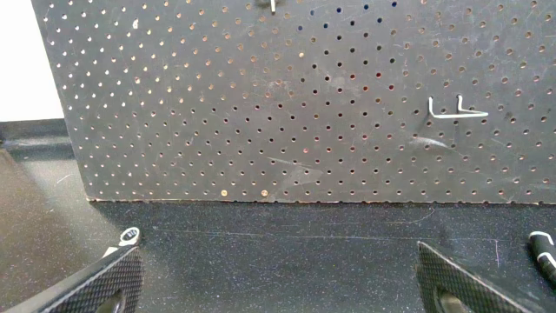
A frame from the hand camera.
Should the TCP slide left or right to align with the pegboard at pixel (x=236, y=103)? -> Left
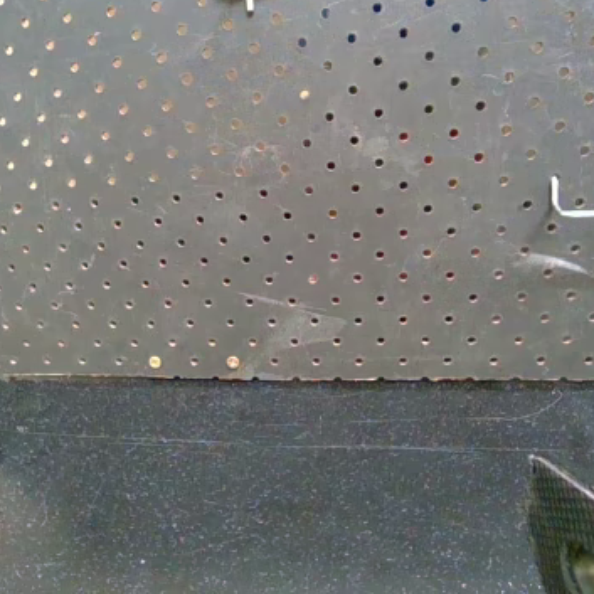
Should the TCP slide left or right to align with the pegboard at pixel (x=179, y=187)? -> Left
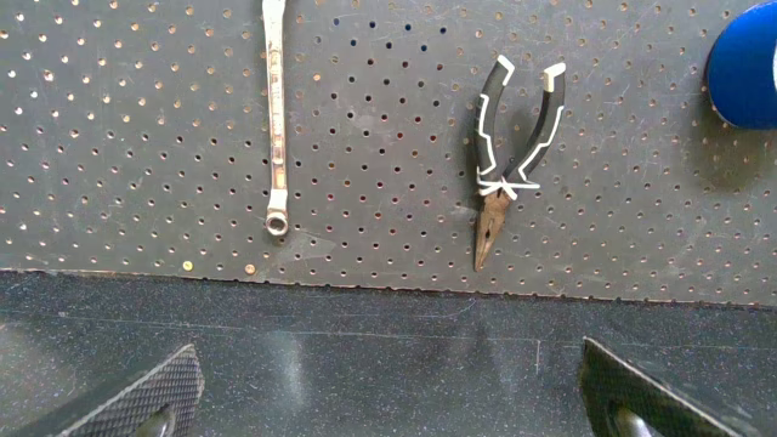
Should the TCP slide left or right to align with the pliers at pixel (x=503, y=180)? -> Right
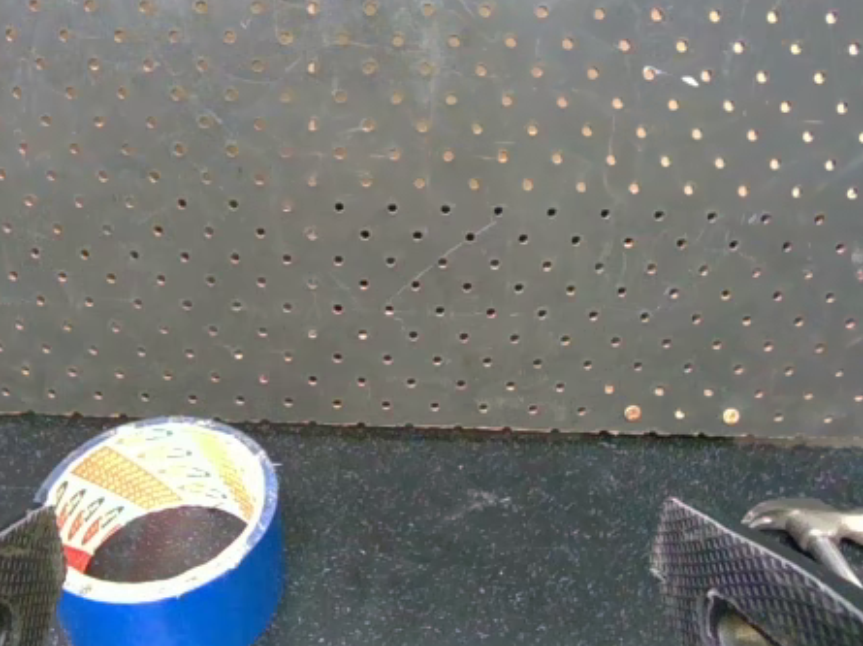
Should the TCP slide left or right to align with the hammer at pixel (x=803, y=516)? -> Right
